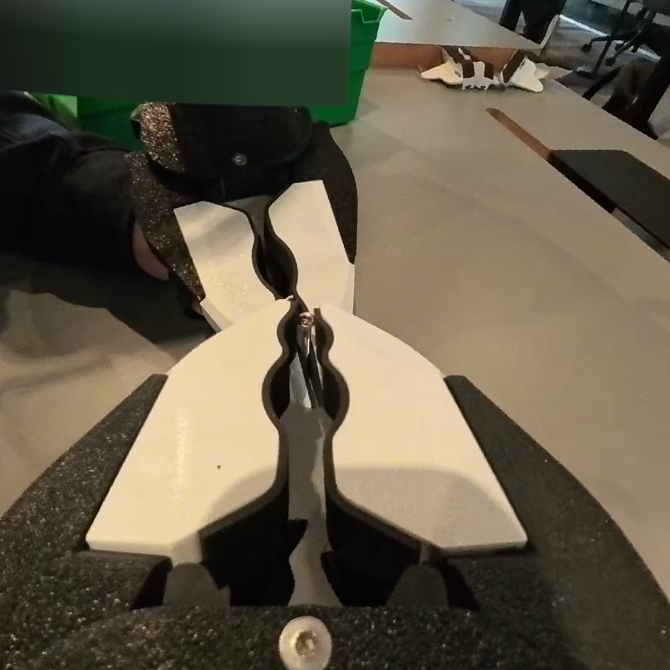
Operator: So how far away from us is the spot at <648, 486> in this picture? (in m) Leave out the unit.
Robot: 0.218
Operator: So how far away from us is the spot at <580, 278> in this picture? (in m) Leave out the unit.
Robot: 0.334
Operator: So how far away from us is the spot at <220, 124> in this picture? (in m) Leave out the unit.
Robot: 0.184
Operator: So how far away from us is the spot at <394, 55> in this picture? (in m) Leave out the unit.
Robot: 0.642
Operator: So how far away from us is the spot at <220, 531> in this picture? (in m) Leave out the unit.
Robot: 0.063
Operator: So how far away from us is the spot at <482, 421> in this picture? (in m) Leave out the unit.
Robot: 0.085
